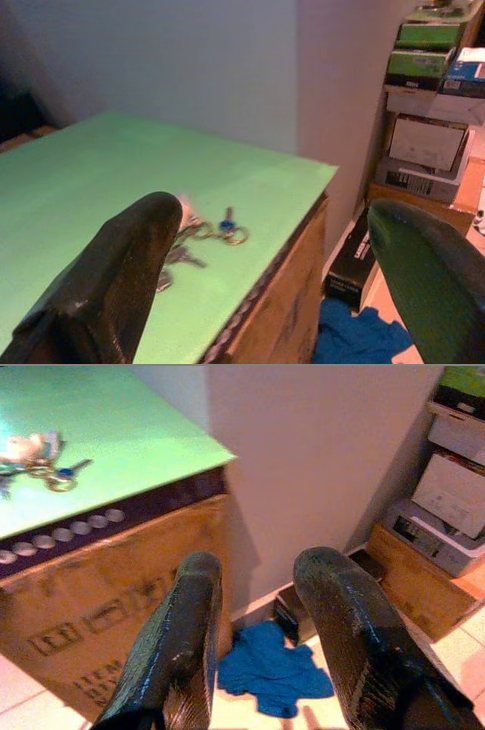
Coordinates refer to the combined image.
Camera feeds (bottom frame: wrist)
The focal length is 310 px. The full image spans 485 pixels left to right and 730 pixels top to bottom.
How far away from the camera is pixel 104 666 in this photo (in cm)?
47.0

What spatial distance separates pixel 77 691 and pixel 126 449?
0.371 meters

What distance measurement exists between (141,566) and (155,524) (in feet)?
0.199

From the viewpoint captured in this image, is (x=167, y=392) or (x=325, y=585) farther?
(x=167, y=392)

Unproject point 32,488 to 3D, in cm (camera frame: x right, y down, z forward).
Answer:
(-21.8, -5.9, 32.2)

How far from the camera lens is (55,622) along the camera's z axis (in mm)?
364

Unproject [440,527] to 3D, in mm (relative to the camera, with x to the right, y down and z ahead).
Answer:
(458, -39, 712)

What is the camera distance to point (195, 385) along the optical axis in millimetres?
384

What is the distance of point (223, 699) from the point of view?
2.329 feet

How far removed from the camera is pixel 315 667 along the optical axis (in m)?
0.752

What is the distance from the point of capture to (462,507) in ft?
2.213

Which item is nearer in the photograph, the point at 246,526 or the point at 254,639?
the point at 246,526

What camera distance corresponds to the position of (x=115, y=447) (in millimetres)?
385

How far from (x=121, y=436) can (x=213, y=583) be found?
1.283 feet

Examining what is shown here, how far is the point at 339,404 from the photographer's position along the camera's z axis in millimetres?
500

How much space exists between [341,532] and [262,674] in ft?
1.307

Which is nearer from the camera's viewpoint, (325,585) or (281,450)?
(325,585)
